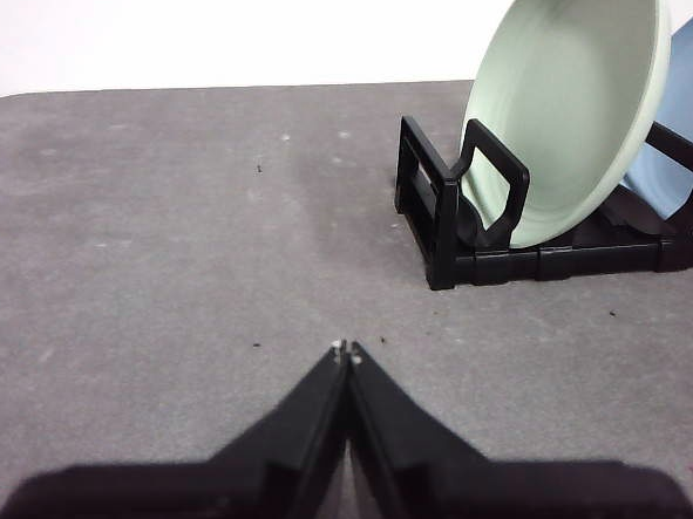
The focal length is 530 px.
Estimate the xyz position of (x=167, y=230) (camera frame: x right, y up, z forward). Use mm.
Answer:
(-141, 23, 418)

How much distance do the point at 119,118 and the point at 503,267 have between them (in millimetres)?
489

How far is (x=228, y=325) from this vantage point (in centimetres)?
32.6

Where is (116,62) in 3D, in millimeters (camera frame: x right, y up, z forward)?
(-305, 262, 707)

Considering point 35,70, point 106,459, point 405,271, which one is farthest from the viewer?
point 35,70

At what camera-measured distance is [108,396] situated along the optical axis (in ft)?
0.917

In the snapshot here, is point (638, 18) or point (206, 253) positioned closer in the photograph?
point (638, 18)

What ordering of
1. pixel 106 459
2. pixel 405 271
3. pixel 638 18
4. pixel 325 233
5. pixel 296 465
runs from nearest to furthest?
pixel 296 465 → pixel 106 459 → pixel 638 18 → pixel 405 271 → pixel 325 233

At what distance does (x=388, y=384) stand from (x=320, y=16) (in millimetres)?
694

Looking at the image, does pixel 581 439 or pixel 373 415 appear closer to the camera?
pixel 373 415

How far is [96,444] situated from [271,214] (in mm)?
230

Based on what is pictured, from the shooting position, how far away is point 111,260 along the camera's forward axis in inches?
15.08

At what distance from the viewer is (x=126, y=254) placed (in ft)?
1.276

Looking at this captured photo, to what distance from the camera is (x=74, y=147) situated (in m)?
0.557

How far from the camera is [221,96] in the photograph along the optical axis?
0.700 m

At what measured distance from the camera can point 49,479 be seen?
2.19 inches

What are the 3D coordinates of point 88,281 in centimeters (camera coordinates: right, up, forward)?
(-17.4, -1.5, 36.1)

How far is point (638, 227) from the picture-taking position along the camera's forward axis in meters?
0.389

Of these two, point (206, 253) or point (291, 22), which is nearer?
point (206, 253)

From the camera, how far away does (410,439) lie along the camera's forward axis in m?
0.084

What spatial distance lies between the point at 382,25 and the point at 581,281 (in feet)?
1.637

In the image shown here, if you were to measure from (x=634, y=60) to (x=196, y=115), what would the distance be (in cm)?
48.5

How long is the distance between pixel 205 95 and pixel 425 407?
1.860 ft
